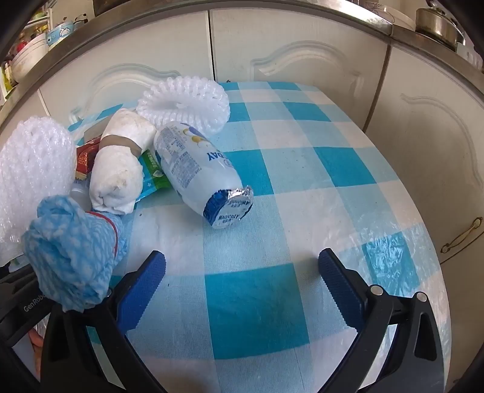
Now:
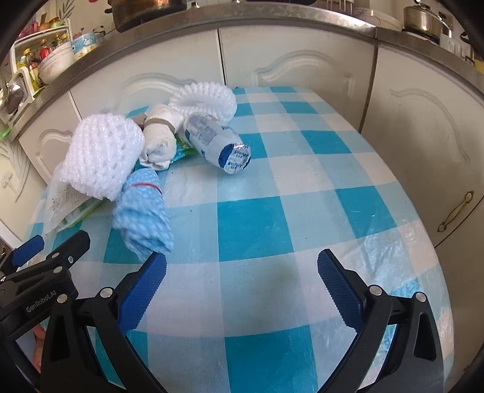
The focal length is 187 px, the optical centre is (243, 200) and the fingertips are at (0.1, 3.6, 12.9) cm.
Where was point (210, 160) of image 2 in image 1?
[192, 206]
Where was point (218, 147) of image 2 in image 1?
[203, 191]
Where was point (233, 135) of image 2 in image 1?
[225, 169]
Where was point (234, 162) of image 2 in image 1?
[228, 214]
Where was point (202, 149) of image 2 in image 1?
[178, 191]
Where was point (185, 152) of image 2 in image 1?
[156, 184]
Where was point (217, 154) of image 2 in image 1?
[201, 203]
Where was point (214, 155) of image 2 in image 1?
[198, 203]
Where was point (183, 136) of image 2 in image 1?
[154, 157]
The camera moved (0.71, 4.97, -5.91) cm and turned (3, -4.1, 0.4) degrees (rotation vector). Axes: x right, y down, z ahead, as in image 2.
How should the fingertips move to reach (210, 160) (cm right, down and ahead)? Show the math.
Same point in image 1: (192, 206)
Lens distortion: small
Corrected for the turn = (192, 206) rotated by (-3, 4.1, -0.4) degrees = (206, 216)
Disparity in y = 216 − 160 = 56 px
Pixels from centre = 216 − 200 = 16 px
Depth = (focal length × move down − pixels from centre × move ahead) / disparity = (187 × 4.97 − 16 × (-5.91)) / 56 = (929.39 − (-94.56)) / 56 = 1023.95 / 56 = 18.3 cm
Right of the camera = (x − centre x) × depth / focal length = (210 − 243) × 18.3 / 187 = -3.2 cm
Down from the camera = (y − centre y) × depth / focal length = (160 − 200) × 18.3 / 187 = -3.9 cm
From the fingertips = (right, down, depth) − fingertips = (-3.2, -3.9, 18.3) − (0.1, 3.6, 12.9) = (-3.3, -7.5, 5.4) cm
Between the fingers? no
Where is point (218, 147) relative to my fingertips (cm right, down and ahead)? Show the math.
Same point in image 1: (203, 191)
Lens distortion: small
Corrected for the turn = (203, 191) rotated by (-3, 4.1, -0.4) degrees = (217, 201)
Disparity in y = 201 − 147 = 54 px
Pixels from centre = 201 − 200 = 1 px
Depth = (focal length × move down − pixels from centre × move ahead) / disparity = (187 × 4.97 − 1 × (-5.91)) / 54 = (929.39 − (-5.91)) / 54 = 935.3 / 54 = 17.3 cm
Right of the camera ≈ -2.4 cm
Down from the camera ≈ -5.1 cm
From the fingertips = (right, down, depth) − fingertips = (-2.4, -5.1, 17.3) − (0.1, 3.6, 12.9) = (-2.5, -8.7, 4.4) cm
Between the fingers? no
